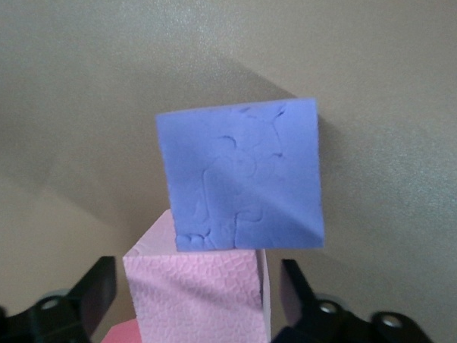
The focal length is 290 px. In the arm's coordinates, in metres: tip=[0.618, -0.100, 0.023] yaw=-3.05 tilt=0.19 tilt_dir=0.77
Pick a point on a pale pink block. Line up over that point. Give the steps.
Pale pink block: pixel (193, 297)
Going straight down, the gripper lands at: (198, 275)
Gap right in the image: about 0.005 m
Gap up in the image: about 0.011 m (measured in the arm's xy plane; from this camera angle, the point appears below the landing spot)
Image right, in the arm's axes = (cos(yaw), sin(yaw)) = (cos(-3.05), sin(-3.05)) = (-0.996, -0.091)
Image up, in the arm's axes = (-sin(yaw), cos(yaw)) = (0.091, -0.996)
Move = gap right * image right + gap up * image up = 0.005 * (-0.996, -0.091) + 0.011 * (0.091, -0.996) = (-0.004, -0.011) m
Target = tip + move = (0.618, -0.100) + (-0.004, -0.011) = (0.614, -0.111) m
Length of the move = sqrt((-0.004)^2 + (-0.011)^2) = 0.012 m
Lined up to begin with (within 0.02 m)? 0.012 < 0.02, so yes
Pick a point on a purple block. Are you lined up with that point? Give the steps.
Purple block: pixel (242, 162)
Going straight down, the gripper lands at: (198, 275)
Gap right in the image: about 0.027 m
Gap up in the image: about 0.071 m
Image right, in the arm's axes = (cos(yaw), sin(yaw)) = (cos(-3.05), sin(-3.05)) = (-0.996, -0.091)
Image up, in the arm's axes = (-sin(yaw), cos(yaw)) = (0.091, -0.996)
Move = gap right * image right + gap up * image up = 0.027 * (-0.996, -0.091) + 0.071 * (0.091, -0.996) = (-0.020, -0.073) m
Target = tip + move = (0.618, -0.100) + (-0.020, -0.073) = (0.598, -0.173) m
Length of the move = sqrt((-0.020)^2 + (-0.073)^2) = 0.076 m
Lined up (within 0.02 m)? 0.076 >= 0.02, so no
